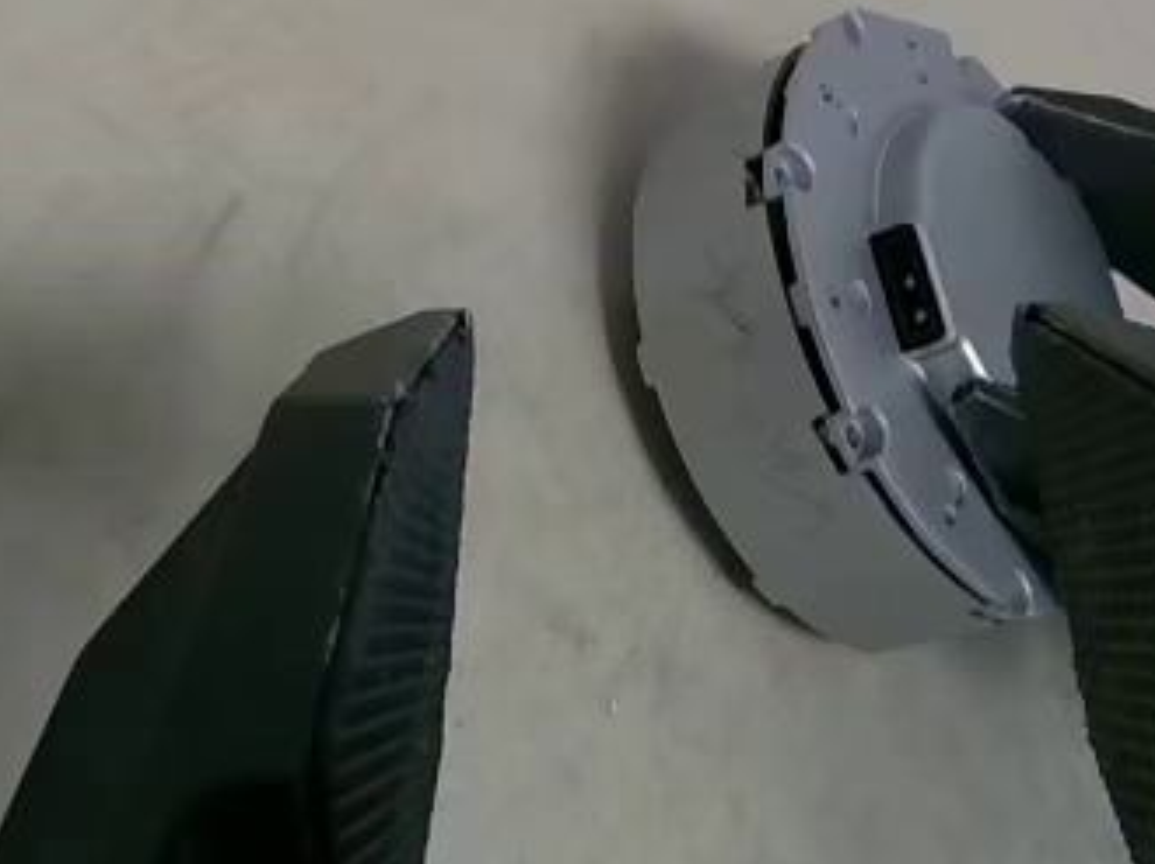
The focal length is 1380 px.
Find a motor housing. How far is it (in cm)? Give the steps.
Position in the image: (698, 330)
Edges: (763, 96), (1024, 618)
Size in the image = √((1024 − 763)² + (618 − 96)²) = 584 px
Real size ≈ 7.4 cm
Depth = focal length × real size / size in the image = 1380 × 7.4 / 584 = 17.5 cm
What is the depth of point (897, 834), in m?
0.192
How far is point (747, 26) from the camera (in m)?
0.256
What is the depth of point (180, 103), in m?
0.155
